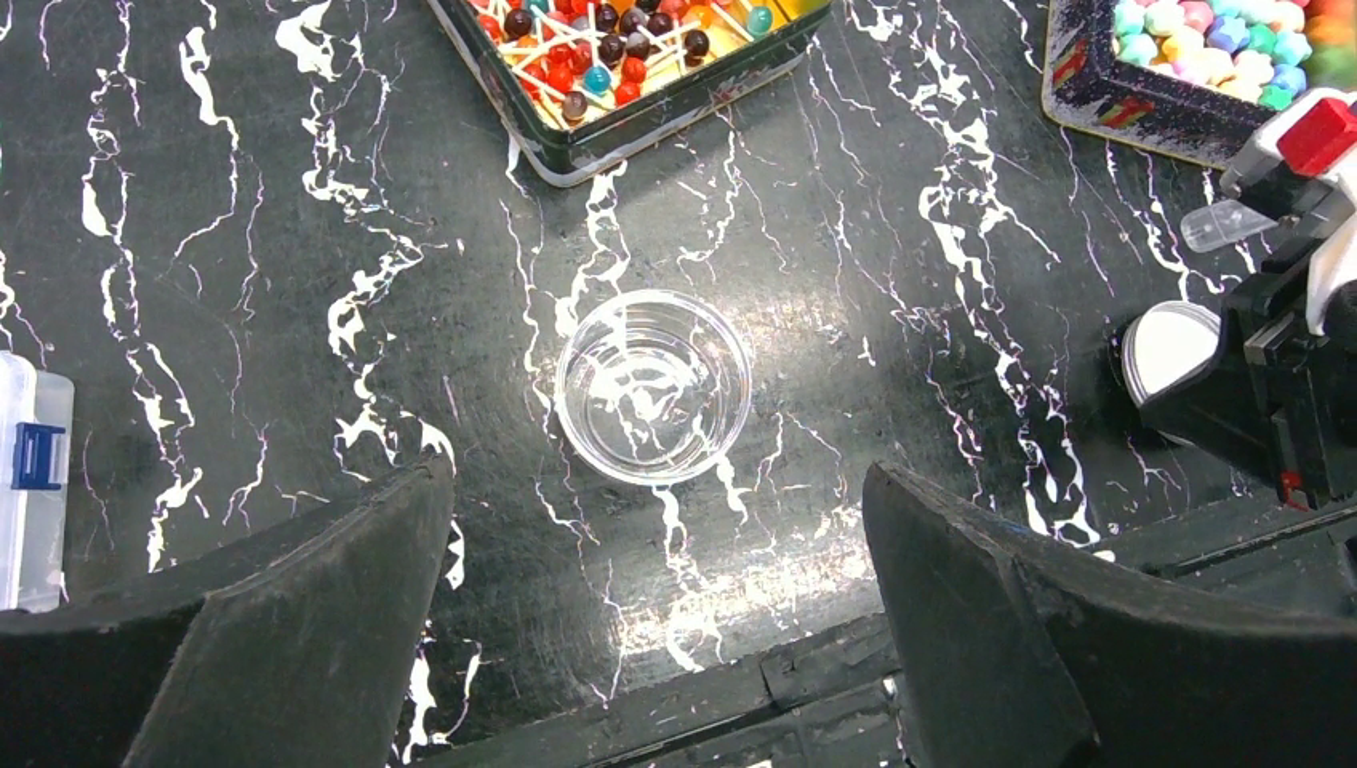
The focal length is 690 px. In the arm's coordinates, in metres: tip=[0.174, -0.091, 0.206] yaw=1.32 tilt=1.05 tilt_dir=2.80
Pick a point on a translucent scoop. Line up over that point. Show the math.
Translucent scoop: pixel (1218, 224)
Where the gripper would land: (595, 492)
Error right in the picture ≈ 0.355 m
Error up in the picture ≈ 0.155 m
Picture right, in the arm's axes = (cos(yaw), sin(yaw)) = (cos(1.32), sin(1.32)) = (0.248, 0.969)
Picture up, in the arm's axes = (-sin(yaw), cos(yaw)) = (-0.969, 0.248)
Move = error right * picture right + error up * picture up = 0.355 * (0.248, 0.969) + 0.155 * (-0.969, 0.248) = (-0.062, 0.382) m
Goal = tip + move = (0.174, -0.091) + (-0.062, 0.382) = (0.112, 0.291) m
Distance to move = sqrt((-0.062)^2 + 0.382^2) = 0.387 m
Lined up to begin with (within 0.02 m)? 0.387 >= 0.02, so no
